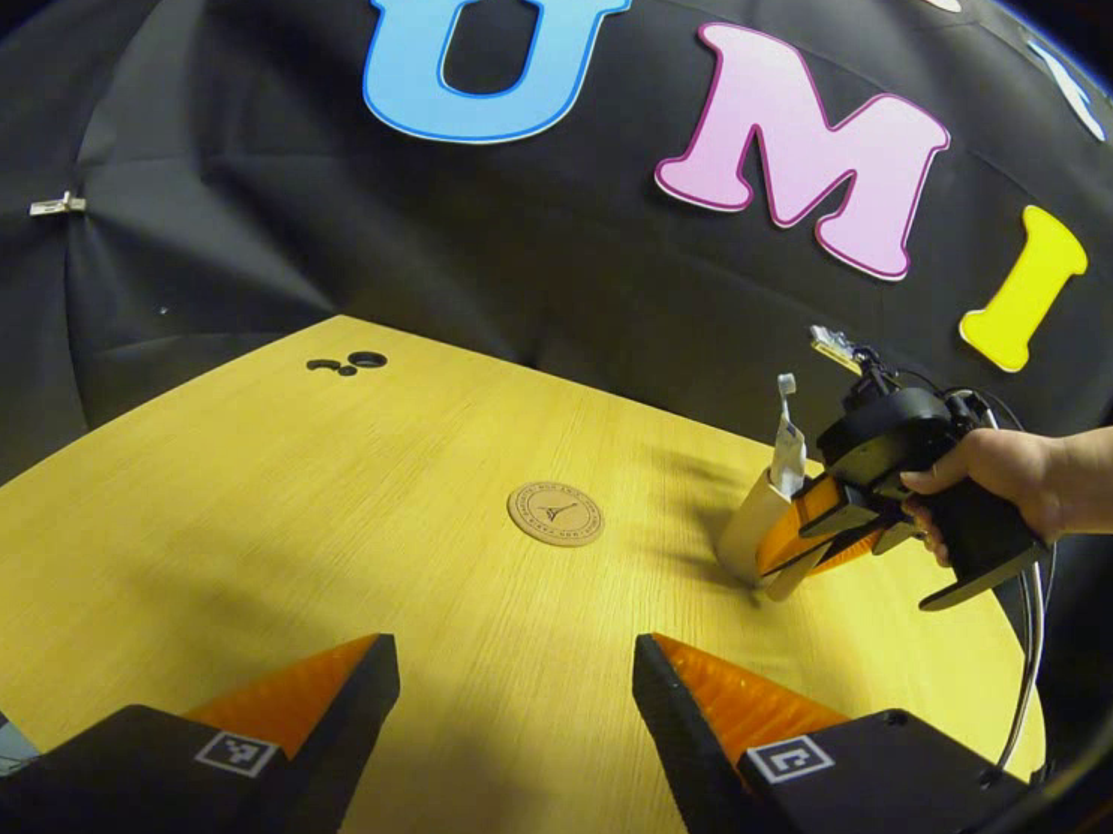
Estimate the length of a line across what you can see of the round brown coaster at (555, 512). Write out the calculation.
Actual size ~ 9.1 cm
Edges: (506, 501), (602, 525)
Apparent size = sqrt((602 - 506)**2 + (525 - 501)**2) = 99 px
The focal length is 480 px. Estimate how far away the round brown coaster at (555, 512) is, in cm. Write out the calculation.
Depth = focal length * actual size / apparent size = 480 * 9.1 / 99 = 44.1 cm
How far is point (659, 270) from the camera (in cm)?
55.4
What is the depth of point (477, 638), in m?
0.291
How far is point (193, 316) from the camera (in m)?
0.576
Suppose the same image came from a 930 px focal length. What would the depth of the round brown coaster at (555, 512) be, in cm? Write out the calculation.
Depth = focal length * actual size / apparent size = 930 * 9.1 / 99 = 85.5 cm
